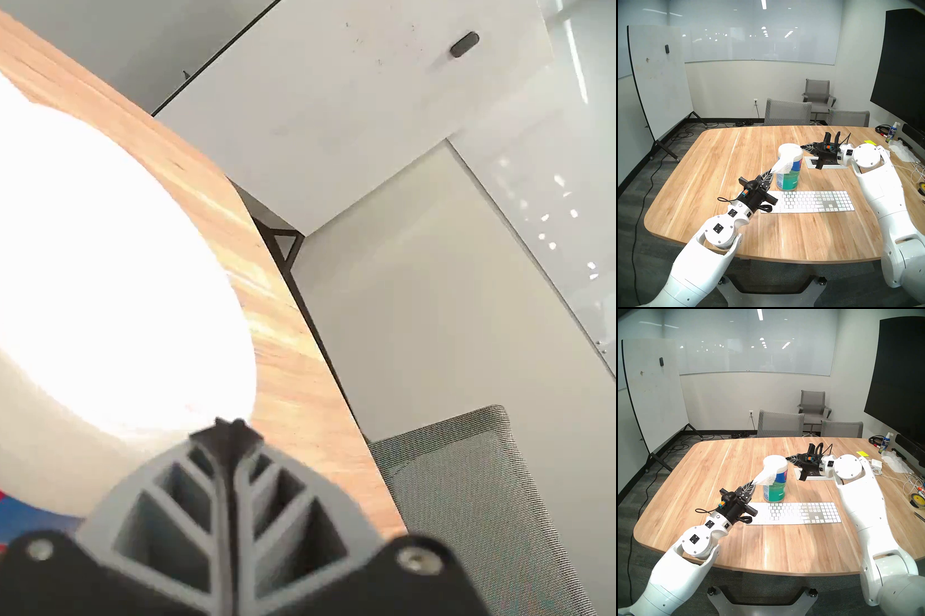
Question: how far the surface at 280,435 from the surface at 594,508
Roughly is fine.
Answer: 2.10 m

Question: Could you check which is nearer to the camera, the surface at 112,543 or the surface at 352,452?
Answer: The surface at 112,543

Question: Along the viewing direction, how far away is the surface at 280,435? Roughly is fine.
Answer: 0.62 m

